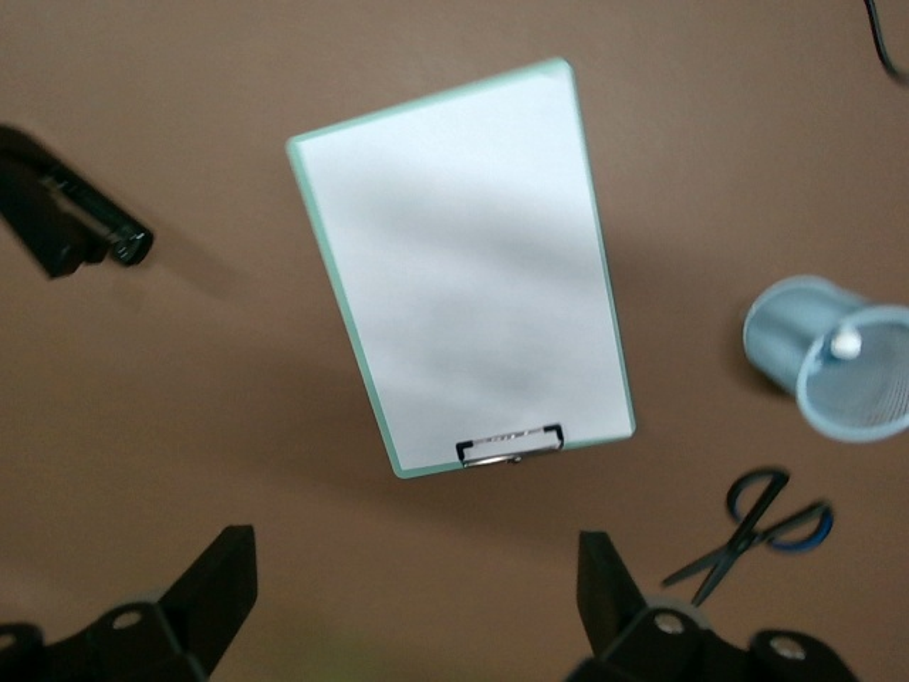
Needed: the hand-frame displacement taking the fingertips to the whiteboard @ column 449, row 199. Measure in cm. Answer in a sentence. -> Move the gripper 0.7 centimeters to the right, 14.1 centimeters up and 28.6 centimeters forward.
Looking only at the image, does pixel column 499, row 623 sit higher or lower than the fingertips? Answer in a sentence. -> In the image, pixel column 499, row 623 appears lower than the fingertips.
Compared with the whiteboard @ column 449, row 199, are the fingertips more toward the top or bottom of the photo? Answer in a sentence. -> The fingertips are closer to the bottom edge than the whiteboard @ column 449, row 199.
